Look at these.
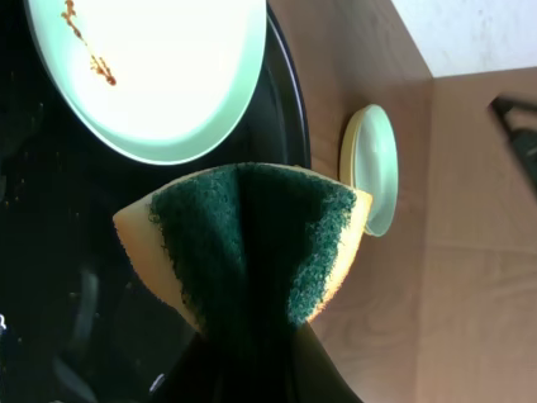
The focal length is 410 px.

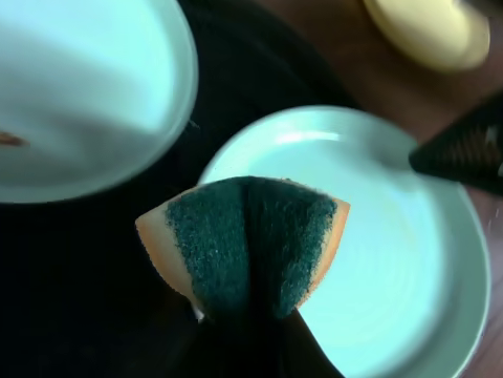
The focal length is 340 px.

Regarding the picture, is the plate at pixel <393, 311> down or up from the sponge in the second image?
down
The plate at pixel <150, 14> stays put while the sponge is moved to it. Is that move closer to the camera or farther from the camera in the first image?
farther
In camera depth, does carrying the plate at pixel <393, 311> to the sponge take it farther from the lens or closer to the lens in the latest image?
closer
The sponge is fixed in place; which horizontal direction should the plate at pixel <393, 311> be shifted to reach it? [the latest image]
left
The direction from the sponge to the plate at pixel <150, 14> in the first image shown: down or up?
up
